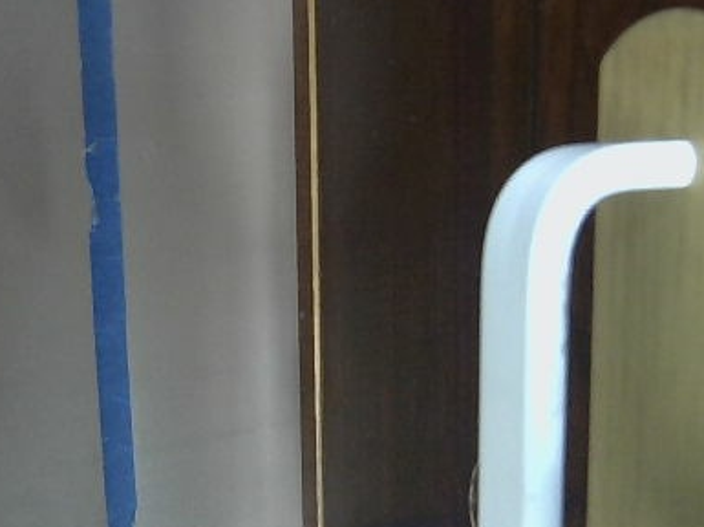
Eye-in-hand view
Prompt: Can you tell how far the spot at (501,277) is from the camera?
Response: roughly 0.134 m

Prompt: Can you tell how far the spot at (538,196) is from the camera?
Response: roughly 0.130 m

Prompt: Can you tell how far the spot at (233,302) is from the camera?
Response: roughly 0.277 m

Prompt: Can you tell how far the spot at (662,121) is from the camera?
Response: roughly 0.146 m

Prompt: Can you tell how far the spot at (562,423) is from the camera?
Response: roughly 0.135 m

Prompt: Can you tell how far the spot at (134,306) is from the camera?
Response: roughly 0.261 m

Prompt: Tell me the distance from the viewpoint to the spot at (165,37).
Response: roughly 0.257 m

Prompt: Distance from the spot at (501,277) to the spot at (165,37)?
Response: roughly 0.163 m

